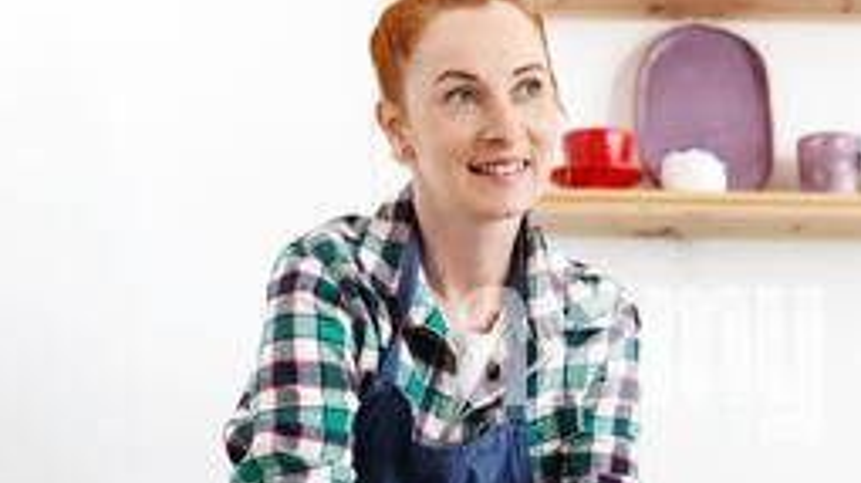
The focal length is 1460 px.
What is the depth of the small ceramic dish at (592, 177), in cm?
183.6
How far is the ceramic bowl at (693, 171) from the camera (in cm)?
181.9
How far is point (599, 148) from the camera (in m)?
1.840
